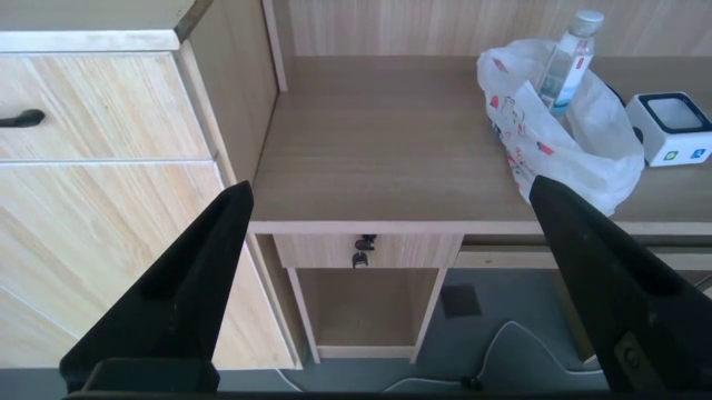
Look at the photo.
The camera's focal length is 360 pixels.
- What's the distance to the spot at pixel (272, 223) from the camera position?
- Roughly 51.4 cm
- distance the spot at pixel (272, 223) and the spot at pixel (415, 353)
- Roughly 66.2 cm
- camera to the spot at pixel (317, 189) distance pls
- Roughly 54.7 cm
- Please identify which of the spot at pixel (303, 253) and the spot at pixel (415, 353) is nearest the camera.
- The spot at pixel (303, 253)
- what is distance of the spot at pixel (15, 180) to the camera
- Roughly 46.1 cm
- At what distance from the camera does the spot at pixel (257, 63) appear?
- Roughly 56.4 cm
